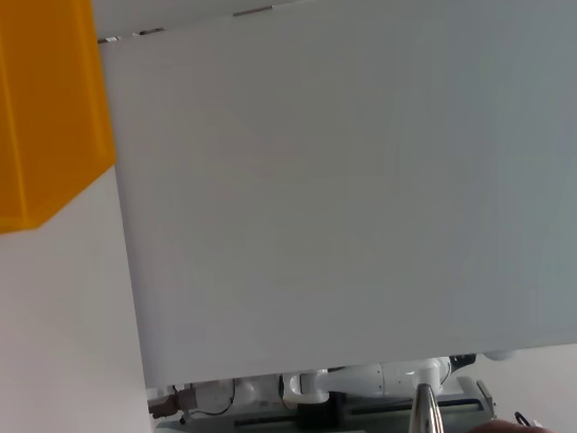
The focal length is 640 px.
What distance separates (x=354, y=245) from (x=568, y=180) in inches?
8.73

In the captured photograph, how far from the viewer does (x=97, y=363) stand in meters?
0.602

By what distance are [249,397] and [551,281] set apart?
1.236 meters

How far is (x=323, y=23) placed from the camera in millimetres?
692

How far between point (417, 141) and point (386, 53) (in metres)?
0.098

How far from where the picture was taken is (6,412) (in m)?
0.453

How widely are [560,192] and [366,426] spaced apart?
134.4 centimetres

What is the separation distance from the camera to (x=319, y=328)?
0.700m

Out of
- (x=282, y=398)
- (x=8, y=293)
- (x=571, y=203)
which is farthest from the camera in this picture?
(x=282, y=398)

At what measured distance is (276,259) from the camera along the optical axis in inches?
27.73

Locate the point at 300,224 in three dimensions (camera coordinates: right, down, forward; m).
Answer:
(0.013, 0.009, 0.700)

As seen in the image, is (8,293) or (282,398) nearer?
(8,293)

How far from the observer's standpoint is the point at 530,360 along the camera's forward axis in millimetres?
2175

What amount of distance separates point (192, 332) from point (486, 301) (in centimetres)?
31.7

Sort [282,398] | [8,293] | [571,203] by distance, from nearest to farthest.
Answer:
[8,293] < [571,203] < [282,398]

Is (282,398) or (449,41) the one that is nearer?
(449,41)

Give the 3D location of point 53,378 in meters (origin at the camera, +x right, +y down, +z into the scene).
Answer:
(-0.190, 0.131, 0.520)

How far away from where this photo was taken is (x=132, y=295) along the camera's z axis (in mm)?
711

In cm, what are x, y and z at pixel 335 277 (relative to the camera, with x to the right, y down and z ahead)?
(5.0, 6.6, 69.6)

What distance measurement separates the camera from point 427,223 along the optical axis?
0.681m

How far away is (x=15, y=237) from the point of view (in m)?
0.496

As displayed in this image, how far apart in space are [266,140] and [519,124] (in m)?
0.261

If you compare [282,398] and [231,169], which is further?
[282,398]
